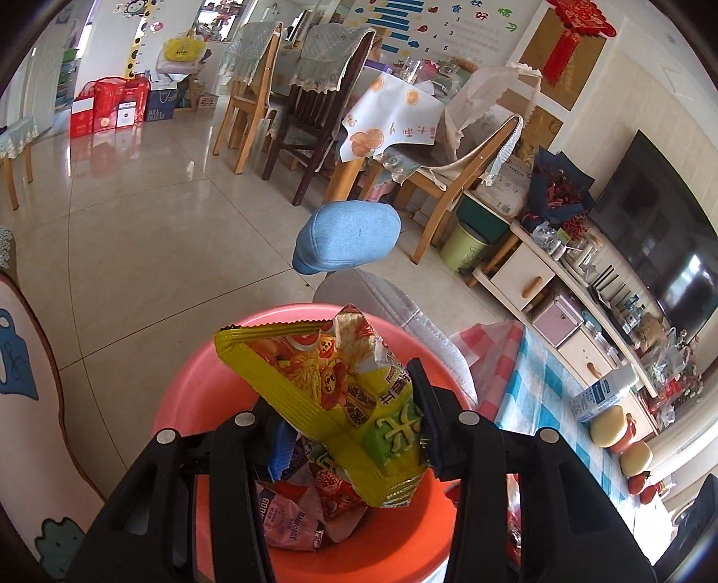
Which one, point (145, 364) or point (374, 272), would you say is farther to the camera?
point (374, 272)

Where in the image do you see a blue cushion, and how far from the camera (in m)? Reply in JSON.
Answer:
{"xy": [348, 236], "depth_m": 0.451}

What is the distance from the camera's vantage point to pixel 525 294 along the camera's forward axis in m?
1.261

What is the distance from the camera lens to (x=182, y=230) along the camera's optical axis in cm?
90.6

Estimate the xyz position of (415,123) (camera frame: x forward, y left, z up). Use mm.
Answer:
(1011, -235, 749)

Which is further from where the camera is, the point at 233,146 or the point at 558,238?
the point at 233,146

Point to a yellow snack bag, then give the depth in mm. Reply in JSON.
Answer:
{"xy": [332, 395], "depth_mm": 87}

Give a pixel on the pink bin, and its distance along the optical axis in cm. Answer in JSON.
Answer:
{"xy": [188, 395], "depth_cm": 13.0}

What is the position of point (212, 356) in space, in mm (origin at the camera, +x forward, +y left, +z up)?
(154, 93, -38)

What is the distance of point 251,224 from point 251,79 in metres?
0.791

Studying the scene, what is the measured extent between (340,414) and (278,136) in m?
1.548

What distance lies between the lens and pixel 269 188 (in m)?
1.364

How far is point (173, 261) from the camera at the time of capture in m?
0.795

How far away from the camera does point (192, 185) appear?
3.697 feet

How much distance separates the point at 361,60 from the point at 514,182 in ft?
3.275

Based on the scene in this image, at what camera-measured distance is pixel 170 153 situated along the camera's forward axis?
1285 millimetres

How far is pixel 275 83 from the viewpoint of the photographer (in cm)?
111.3

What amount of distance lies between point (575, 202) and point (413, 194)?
1058 millimetres

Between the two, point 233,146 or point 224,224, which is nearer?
point 224,224

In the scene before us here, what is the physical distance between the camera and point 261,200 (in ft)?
4.110
